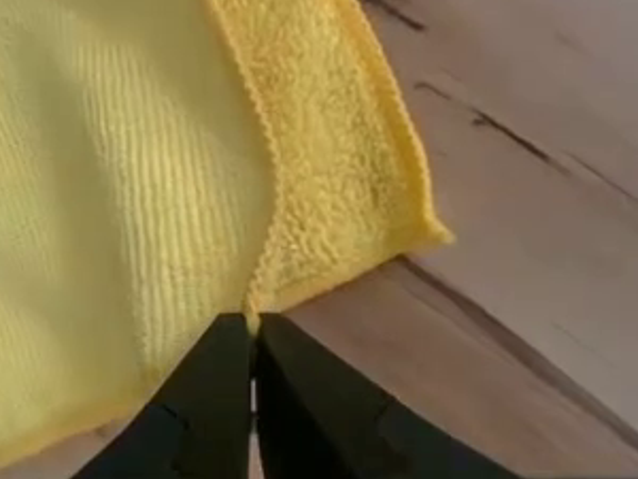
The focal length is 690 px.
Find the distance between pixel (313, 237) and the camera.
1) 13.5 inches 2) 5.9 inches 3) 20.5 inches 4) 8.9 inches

2

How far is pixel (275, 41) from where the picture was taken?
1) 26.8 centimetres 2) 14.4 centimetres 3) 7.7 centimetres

2

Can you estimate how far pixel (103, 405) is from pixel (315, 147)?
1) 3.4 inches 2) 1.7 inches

1

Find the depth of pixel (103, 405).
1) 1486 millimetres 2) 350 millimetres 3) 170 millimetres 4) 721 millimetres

3

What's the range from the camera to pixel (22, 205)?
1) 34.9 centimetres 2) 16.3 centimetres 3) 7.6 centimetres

2

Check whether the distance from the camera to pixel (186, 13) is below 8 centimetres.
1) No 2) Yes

1

